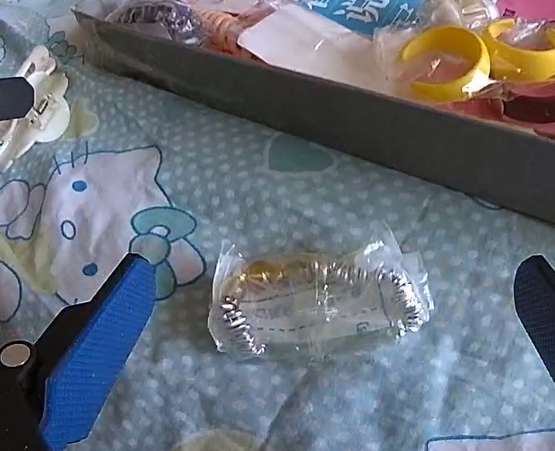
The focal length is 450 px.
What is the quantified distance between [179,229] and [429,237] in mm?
95

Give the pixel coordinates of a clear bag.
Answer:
(320, 307)

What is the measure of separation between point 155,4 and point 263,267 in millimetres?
145

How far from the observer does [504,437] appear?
0.375 ft

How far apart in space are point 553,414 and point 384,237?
8.6cm

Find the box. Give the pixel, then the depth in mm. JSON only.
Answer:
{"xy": [412, 146], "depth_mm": 149}

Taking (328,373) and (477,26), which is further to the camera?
(477,26)

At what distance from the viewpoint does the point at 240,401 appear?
13.8cm

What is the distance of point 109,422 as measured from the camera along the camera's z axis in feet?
0.462

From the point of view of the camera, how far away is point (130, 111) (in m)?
0.218

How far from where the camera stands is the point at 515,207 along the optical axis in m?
0.147

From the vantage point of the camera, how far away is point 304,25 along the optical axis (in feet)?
0.610

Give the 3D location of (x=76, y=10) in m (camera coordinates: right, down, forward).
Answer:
(-0.119, -0.115, 0.218)

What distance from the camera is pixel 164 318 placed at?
15.9cm

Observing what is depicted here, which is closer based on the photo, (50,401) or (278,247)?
(50,401)

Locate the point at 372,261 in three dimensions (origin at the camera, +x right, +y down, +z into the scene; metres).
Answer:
(0.029, 0.011, 0.137)

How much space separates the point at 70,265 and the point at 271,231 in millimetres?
90

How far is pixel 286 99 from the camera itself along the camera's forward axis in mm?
167
